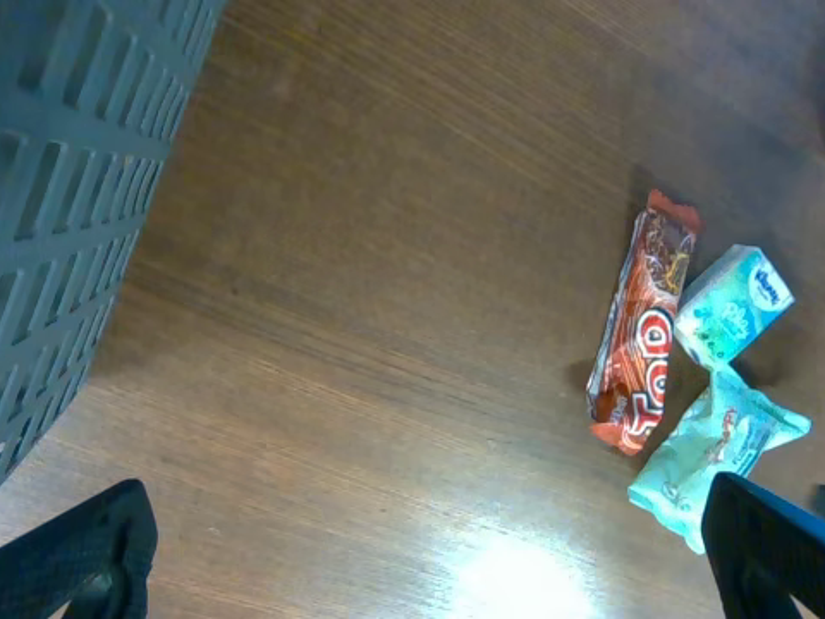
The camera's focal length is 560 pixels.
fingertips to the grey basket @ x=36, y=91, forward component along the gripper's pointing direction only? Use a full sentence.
The fingertips would come level with the grey basket @ x=36, y=91 after a forward move of 6.2 centimeters.
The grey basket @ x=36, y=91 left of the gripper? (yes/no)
Yes.
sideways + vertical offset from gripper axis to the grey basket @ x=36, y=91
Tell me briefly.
The gripper should go 8.8 centimeters left and 6.2 centimeters up.
